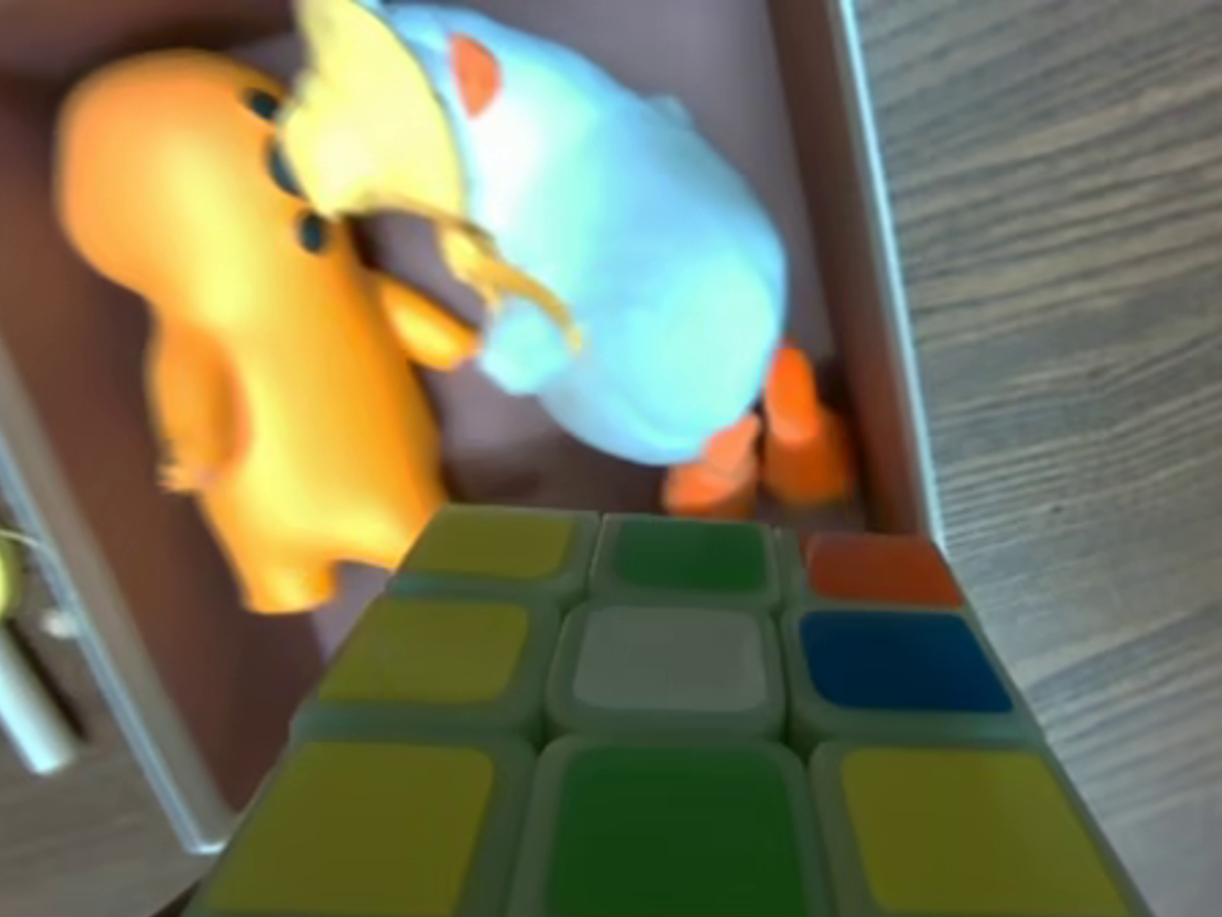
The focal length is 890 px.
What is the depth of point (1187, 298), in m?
0.265
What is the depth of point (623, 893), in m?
0.058
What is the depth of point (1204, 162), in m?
0.253
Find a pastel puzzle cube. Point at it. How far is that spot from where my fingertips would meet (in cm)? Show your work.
Where the fingertips would meet: at (663, 807), depth ≈ 9.5 cm
Pastel puzzle cube: at (980, 882), depth ≈ 6.1 cm
Ahead = object depth - fingertip depth = 6.1 - 9.5 = -3.4 cm
Right of the fingertips ≈ 2.2 cm
Down from the fingertips ≈ -0.7 cm
Distance = √(ahead² + right² + down²) = √((-3.4)² + 2.2² + (-0.7)²) = 4.1 cm
